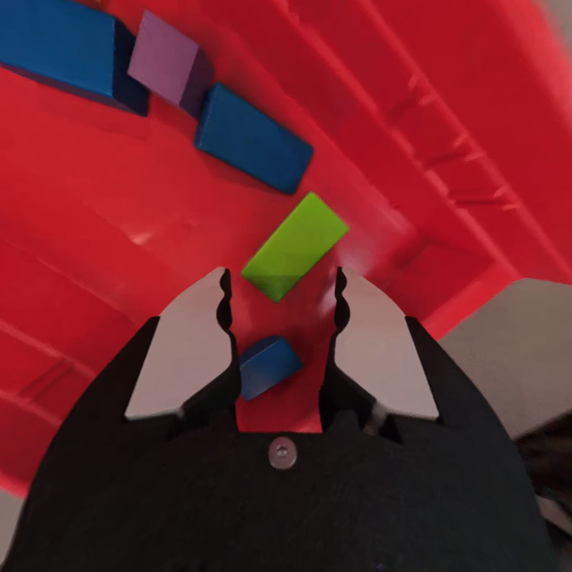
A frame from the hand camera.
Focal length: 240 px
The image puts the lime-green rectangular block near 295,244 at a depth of 13.1 cm.
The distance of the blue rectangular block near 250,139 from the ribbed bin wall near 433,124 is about 8.4 cm.
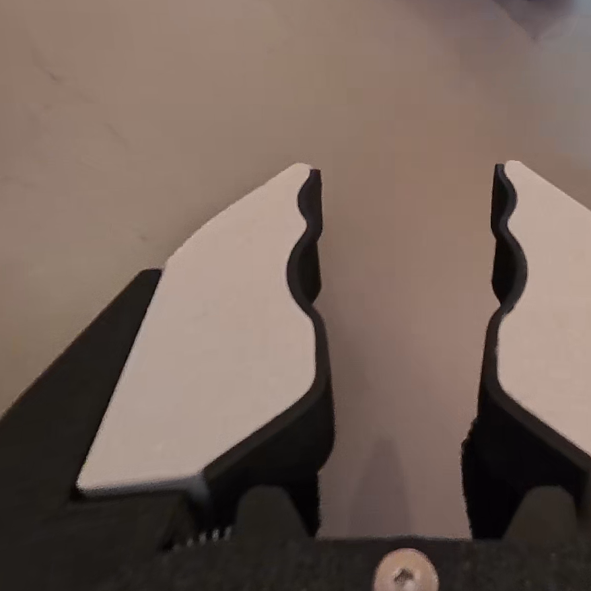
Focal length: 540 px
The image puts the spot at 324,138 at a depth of 24.8 cm.
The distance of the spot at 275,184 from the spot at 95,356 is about 5.0 cm.
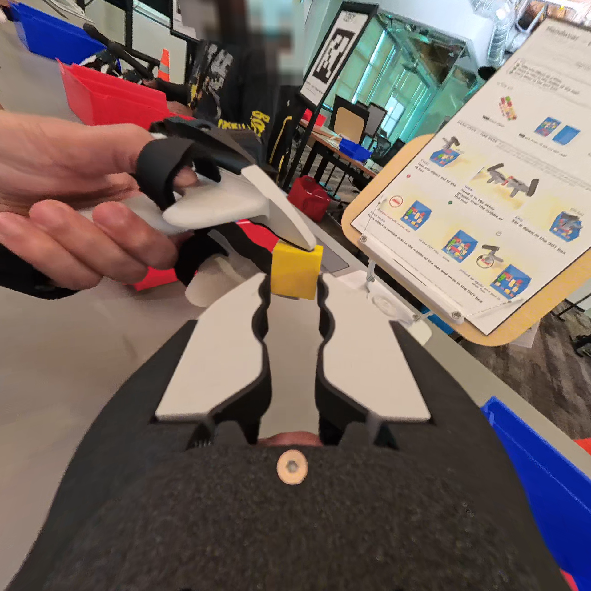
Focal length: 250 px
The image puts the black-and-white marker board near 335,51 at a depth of 85.5 cm.
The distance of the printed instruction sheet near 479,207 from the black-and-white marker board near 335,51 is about 85.3 cm.
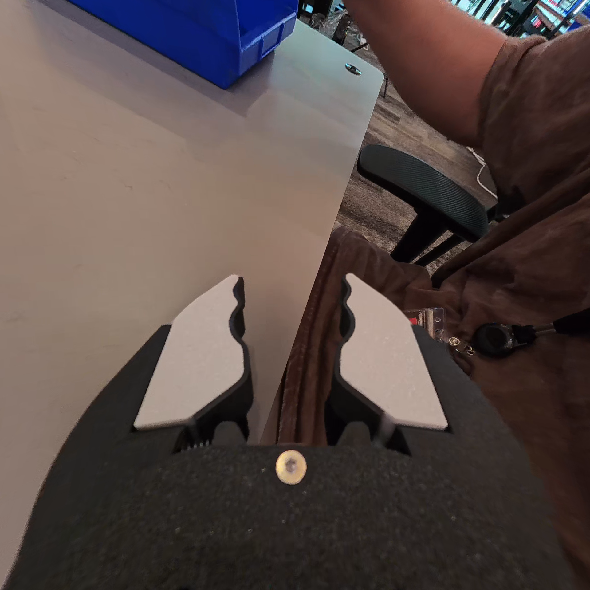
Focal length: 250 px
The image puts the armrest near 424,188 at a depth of 35.8 cm.
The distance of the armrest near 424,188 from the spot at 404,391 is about 37.7 cm.
